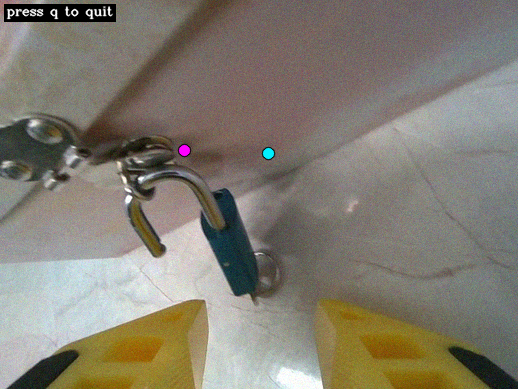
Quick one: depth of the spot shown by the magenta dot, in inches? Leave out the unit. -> 3.4
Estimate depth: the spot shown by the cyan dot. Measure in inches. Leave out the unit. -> 3.9
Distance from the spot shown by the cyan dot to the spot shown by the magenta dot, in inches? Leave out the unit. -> 1.1
